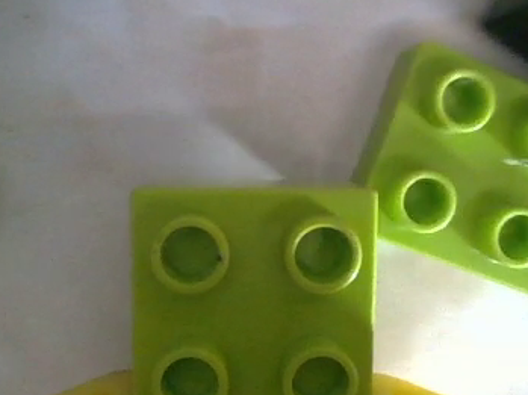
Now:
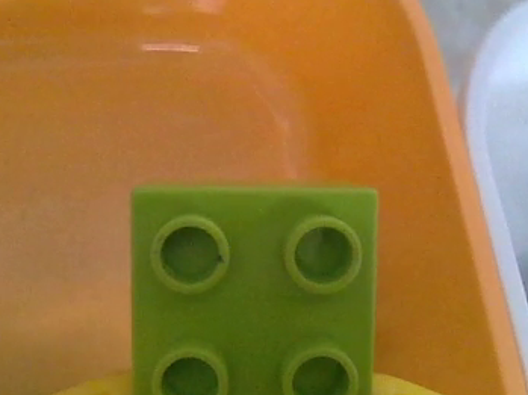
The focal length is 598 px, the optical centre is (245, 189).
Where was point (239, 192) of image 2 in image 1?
moved
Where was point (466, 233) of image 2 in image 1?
out of view
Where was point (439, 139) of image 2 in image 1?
out of view
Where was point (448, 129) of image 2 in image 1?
out of view
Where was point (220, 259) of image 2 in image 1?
moved
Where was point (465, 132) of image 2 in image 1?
out of view
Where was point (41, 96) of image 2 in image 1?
out of view
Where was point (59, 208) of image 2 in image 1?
out of view
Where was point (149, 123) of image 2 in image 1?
out of view
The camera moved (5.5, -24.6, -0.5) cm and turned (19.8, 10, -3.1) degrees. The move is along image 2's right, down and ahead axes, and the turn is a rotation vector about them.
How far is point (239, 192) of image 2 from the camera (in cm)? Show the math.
Same point in image 1: it moved, so can't triangulate
Depth ~ 7.2 cm
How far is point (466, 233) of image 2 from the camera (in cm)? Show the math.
Same point in image 1: out of view, so can't triangulate
Depth ~ 13.6 cm
